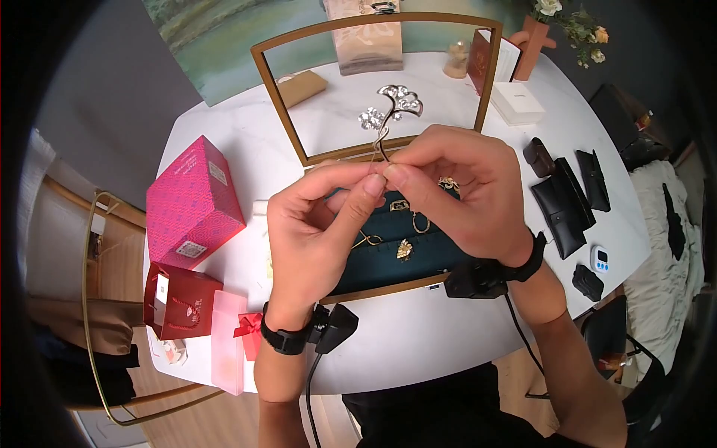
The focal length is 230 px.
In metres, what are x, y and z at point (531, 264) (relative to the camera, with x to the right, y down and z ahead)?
(0.142, 0.029, 0.164)

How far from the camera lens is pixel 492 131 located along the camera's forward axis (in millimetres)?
452

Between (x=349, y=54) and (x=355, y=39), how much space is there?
49 mm

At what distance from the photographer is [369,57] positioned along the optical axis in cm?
48.3

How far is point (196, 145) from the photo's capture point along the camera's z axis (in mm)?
370

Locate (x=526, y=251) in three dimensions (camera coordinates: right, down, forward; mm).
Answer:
(128, 16, 157)

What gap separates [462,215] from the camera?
133mm

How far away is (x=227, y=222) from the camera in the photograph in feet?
1.199

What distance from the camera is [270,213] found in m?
0.155

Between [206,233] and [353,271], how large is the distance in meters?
0.283

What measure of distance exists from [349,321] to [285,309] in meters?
0.078

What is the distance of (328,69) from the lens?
54.2cm

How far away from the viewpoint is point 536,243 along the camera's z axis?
163 millimetres

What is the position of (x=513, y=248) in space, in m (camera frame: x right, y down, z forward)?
(0.106, 0.013, 0.145)

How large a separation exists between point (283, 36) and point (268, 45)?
2.3 centimetres

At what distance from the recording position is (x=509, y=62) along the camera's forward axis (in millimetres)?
371
